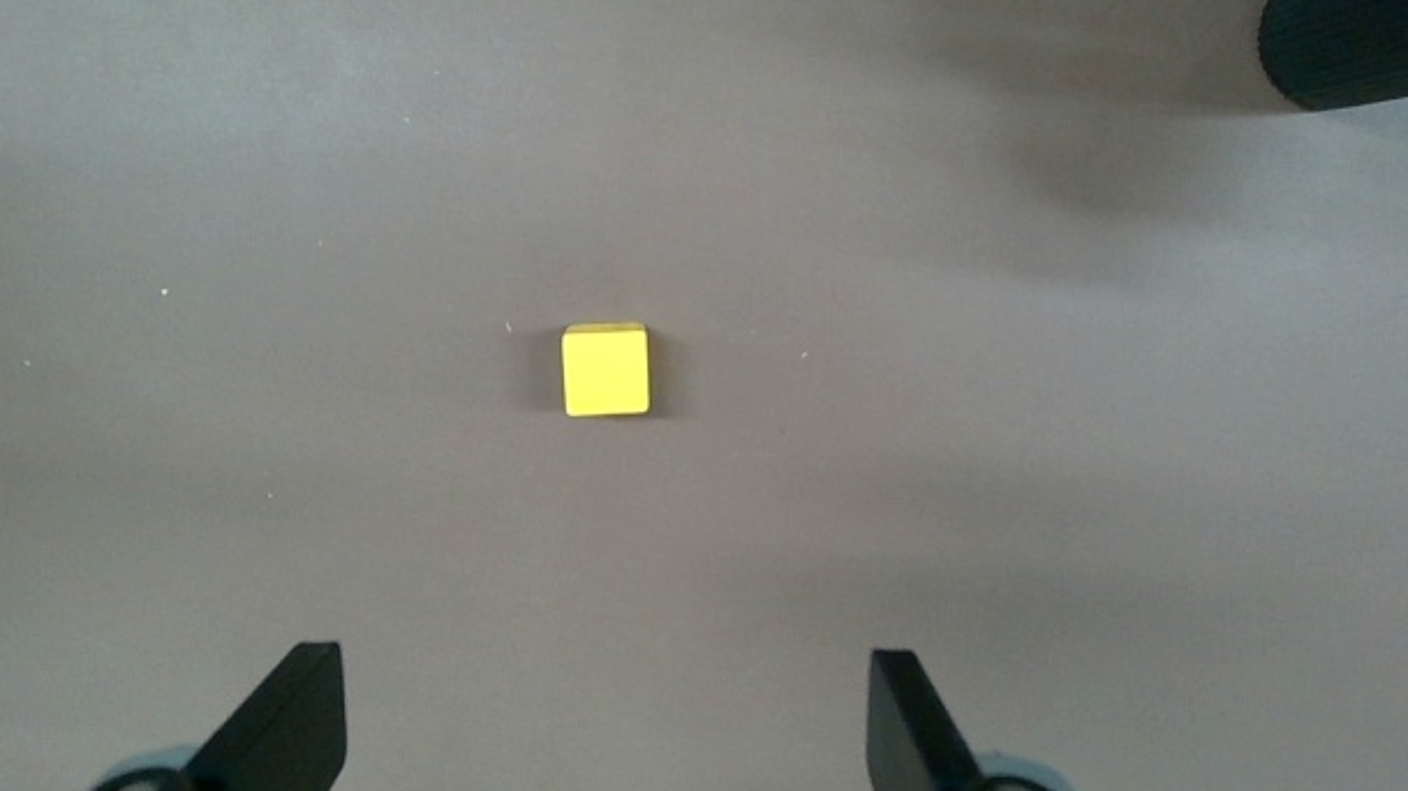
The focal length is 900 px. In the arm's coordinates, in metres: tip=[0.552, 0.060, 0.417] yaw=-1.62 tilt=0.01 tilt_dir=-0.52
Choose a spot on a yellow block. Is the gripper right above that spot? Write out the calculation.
Yellow block: pixel (606, 373)
Spot straight below the gripper: (645, 382)
Error right in the picture ≈ -0.023 m
Error up in the picture ≈ 0.006 m
Picture right, in the arm's axes = (cos(yaw), sin(yaw)) = (cos(-1.62), sin(-1.62)) = (-0.049, -0.999)
Picture up, in the arm's axes = (-sin(yaw), cos(yaw)) = (0.999, -0.049)
Move = error right × picture right + error up × picture up = -0.023 × (-0.049, -0.999) + 0.006 × (0.999, -0.049) = (0.007, 0.023) m
New position = tip + move = (0.552, 0.060) + (0.007, 0.023) = (0.559, 0.083) m
Length of the move = √(0.007² + 0.023²) = 0.024 m
Lined up (within 0.02 m)? 0.024 ≥ 0.02, so no
